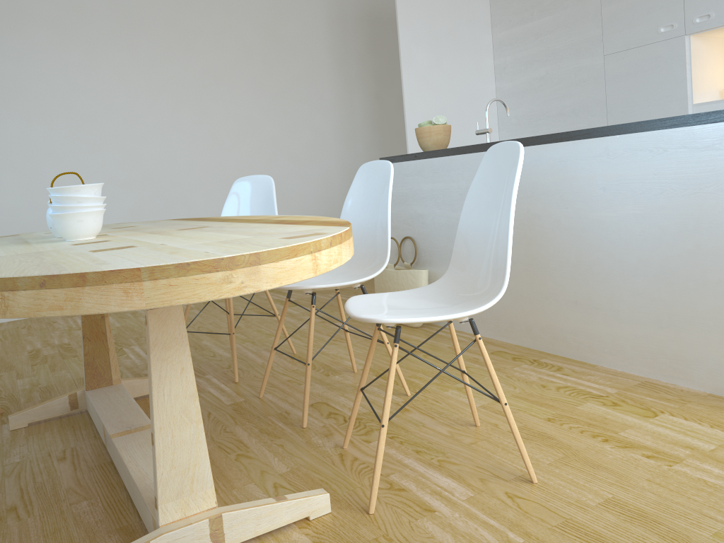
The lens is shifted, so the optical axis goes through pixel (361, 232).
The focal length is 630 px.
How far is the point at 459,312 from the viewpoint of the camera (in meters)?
1.64

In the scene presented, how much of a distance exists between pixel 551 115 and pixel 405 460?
3684 millimetres

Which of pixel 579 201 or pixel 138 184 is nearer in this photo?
pixel 579 201

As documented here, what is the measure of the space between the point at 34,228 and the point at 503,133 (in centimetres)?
385

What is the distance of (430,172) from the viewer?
10.9ft

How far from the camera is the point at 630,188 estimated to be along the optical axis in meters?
2.31

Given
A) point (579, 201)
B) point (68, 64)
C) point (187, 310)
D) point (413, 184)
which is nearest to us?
point (579, 201)

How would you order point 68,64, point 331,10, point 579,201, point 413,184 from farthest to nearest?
1. point 331,10
2. point 68,64
3. point 413,184
4. point 579,201

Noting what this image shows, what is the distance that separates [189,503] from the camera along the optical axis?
4.70 feet

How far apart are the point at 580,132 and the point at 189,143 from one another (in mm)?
3763

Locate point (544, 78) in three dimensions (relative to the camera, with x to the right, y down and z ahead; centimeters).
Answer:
(142, -120, 490)

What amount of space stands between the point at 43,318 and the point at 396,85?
3919 millimetres

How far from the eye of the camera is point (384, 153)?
641 cm

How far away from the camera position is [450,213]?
323 centimetres

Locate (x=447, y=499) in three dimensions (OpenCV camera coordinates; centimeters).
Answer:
(22, 68, 159)

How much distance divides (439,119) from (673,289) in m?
1.65

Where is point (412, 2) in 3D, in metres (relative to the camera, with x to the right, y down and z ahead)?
(0.40, -1.80, 4.90)

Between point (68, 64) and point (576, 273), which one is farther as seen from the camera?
point (68, 64)

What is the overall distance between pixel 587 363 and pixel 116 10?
176 inches

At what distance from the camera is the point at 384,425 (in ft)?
5.22

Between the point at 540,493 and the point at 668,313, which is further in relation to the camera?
the point at 668,313

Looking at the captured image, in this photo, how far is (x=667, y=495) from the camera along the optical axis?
1.52 meters

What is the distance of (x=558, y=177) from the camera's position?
2.60m
